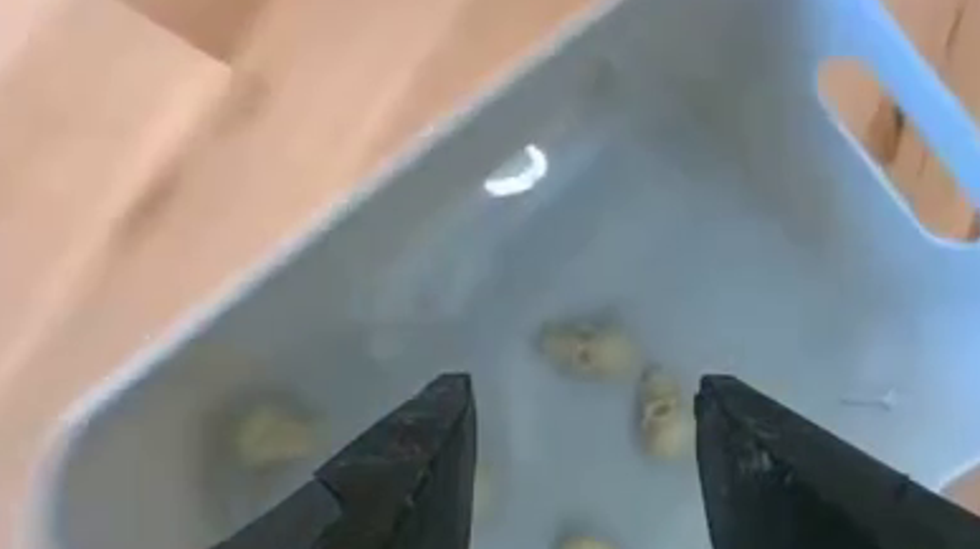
Q1. Along the approach vector, what's the offset from the TCP to the small pale whitish-beige trinket near (274, 441)? Measure in centimetres.
A1. 9.1 centimetres.

Q2. Distance from the jaw tips to the tiny skull near (662, 411) along the approach axis? Measure in centimetres.
A2. 11.5 centimetres.

Q3. In the tool frame, where vertically is the small pale whitish-beige trinket near (274, 441) compared with the gripper's line of pointing? Measure in centimetres.
A3. Move 5.9 centimetres down.

Q4. So is the small pale whitish-beige trinket near (274, 441) left of the fingers, or right of them?
A4. Looks like left.

